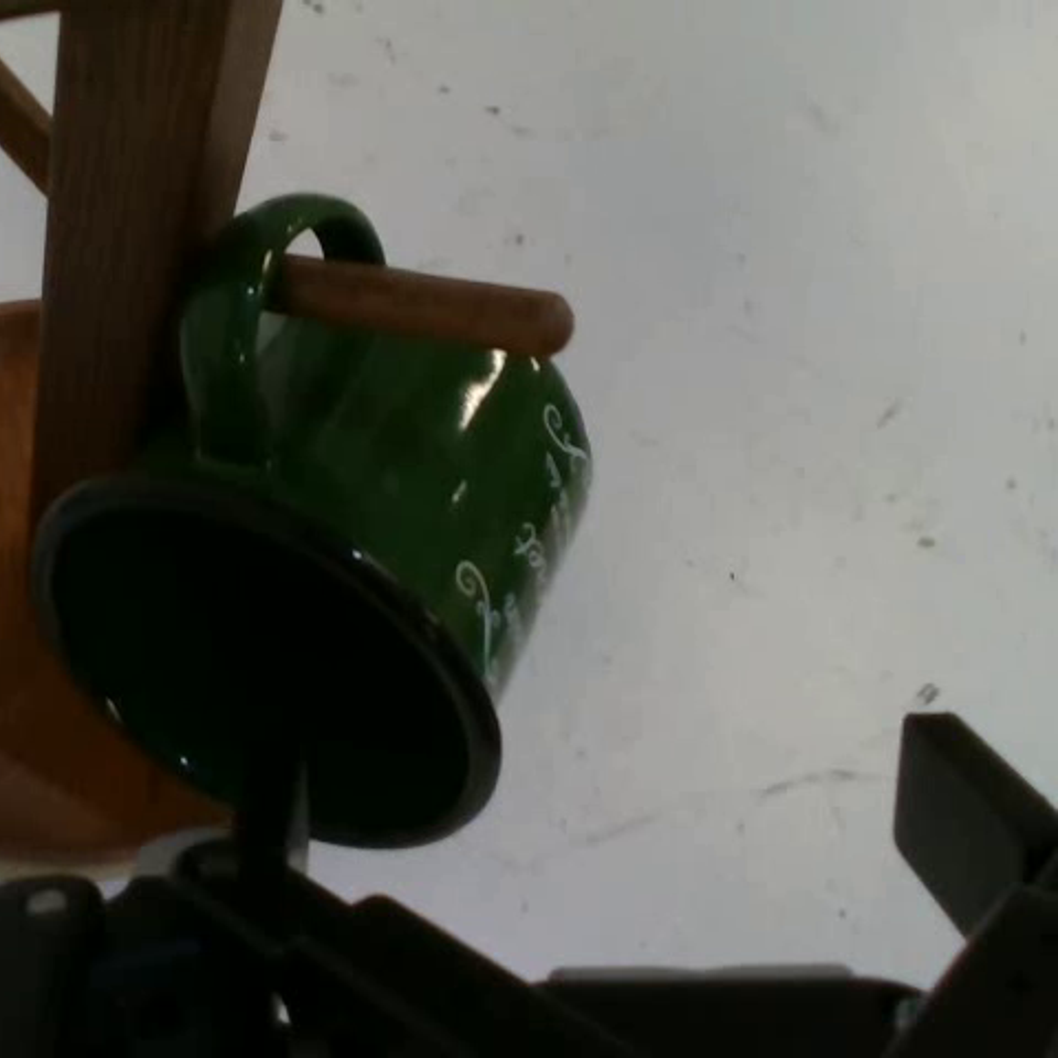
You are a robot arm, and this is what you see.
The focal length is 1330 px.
the mug camera range - 20cm
longest extent of the peg - 5cm
the peg located at x=419, y=305 distance from the mug located at x=375, y=574 - 4cm
the post observed depth - 20cm
